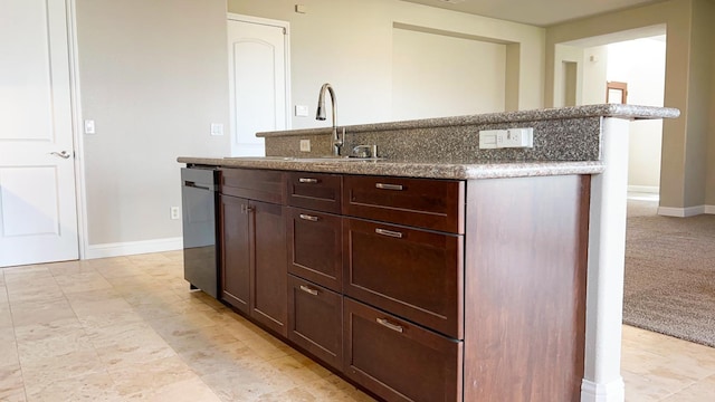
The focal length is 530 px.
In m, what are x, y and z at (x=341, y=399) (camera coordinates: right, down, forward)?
(-0.06, 0.72, 1.92)

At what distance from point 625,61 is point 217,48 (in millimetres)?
8346

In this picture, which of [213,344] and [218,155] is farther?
[218,155]

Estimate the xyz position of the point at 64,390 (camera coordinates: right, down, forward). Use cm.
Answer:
(-111, 72, 201)

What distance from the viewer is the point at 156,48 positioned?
179 inches

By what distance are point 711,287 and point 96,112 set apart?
460 centimetres

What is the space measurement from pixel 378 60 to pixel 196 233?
3770 millimetres

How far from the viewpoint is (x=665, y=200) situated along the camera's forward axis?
264 inches

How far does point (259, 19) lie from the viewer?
536 centimetres

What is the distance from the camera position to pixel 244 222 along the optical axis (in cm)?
266

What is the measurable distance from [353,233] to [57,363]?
146 centimetres

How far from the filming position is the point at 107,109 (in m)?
4.36

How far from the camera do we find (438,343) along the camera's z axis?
148 cm

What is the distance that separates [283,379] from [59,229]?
9.96ft

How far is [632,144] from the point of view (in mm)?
10172

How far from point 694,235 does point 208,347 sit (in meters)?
4.84

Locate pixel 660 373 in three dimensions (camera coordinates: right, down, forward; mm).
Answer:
(1210, 689, 2123)

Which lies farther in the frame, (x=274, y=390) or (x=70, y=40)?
(x=70, y=40)

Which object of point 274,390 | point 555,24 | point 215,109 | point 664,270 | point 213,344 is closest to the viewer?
point 274,390

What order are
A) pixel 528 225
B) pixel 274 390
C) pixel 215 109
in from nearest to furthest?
pixel 528 225, pixel 274 390, pixel 215 109

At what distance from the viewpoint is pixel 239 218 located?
271cm

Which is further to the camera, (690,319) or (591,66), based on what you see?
(591,66)

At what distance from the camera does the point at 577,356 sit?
1757 millimetres
